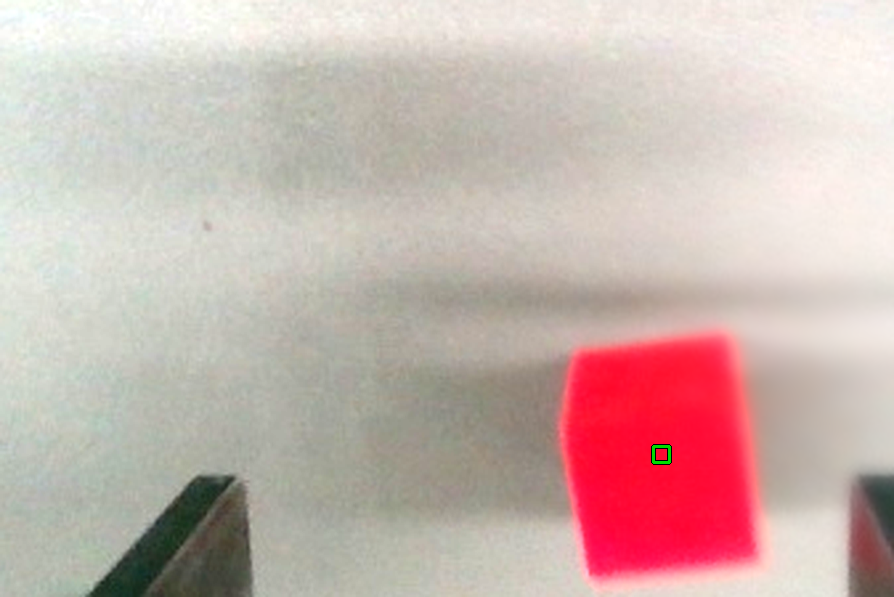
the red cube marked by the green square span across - 1.4 inches
